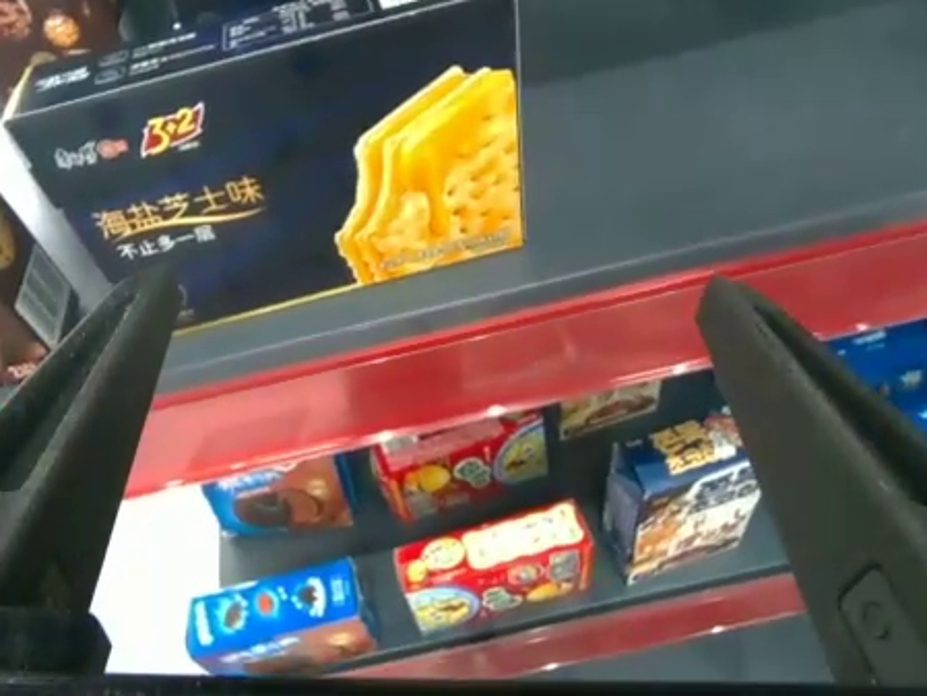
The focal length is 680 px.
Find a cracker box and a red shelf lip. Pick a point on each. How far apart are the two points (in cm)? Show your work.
Cracker box: pixel (275, 149), depth ≈ 21.1 cm
Red shelf lip: pixel (587, 343), depth ≈ 24.9 cm
Gap in the image plane ≈ 12.5 cm
Depth gap = 24.9 − 21.1 = 3.8 cm
Total distance = √(gap in the image plane² + depth gap²) = √(12.5² + 3.8²) = 13.1 cm
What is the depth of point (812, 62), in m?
0.304
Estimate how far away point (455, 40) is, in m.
0.194
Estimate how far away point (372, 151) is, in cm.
21.6
